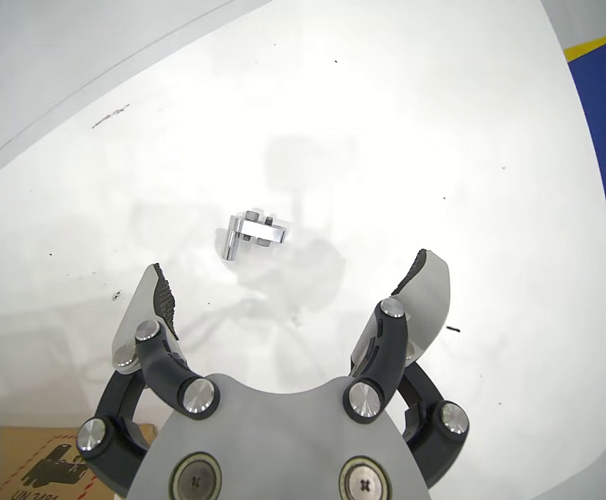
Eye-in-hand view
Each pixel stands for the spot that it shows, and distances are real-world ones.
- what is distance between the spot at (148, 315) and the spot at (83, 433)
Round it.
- 4 cm
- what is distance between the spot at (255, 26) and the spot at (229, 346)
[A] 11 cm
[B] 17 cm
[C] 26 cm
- C
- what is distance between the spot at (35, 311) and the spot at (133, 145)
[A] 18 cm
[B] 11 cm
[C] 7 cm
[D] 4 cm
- A
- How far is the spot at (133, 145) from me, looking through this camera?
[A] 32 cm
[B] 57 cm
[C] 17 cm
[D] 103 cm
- C
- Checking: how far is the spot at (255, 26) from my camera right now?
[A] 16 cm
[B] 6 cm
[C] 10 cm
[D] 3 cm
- A
